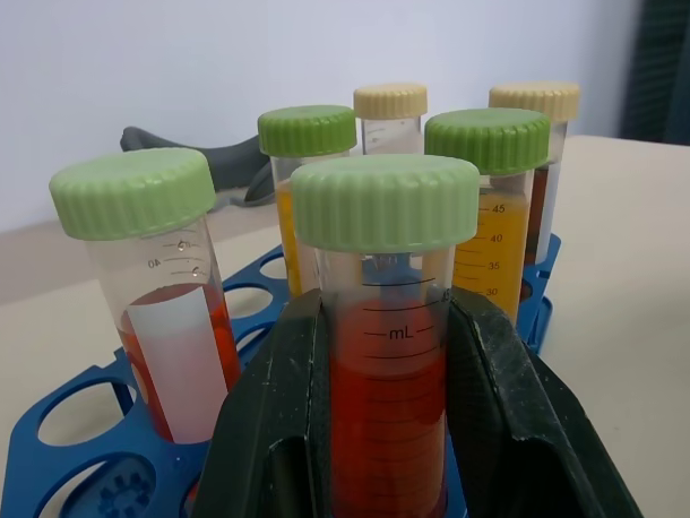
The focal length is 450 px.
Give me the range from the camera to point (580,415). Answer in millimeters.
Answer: approximately 61 millimeters
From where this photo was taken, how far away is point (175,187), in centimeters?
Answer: approximately 10.2 centimeters
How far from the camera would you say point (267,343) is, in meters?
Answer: approximately 0.075 meters
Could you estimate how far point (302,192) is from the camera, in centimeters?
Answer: approximately 7.6 centimeters
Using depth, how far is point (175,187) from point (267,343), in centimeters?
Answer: approximately 4.8 centimeters
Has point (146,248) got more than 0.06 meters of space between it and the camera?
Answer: yes
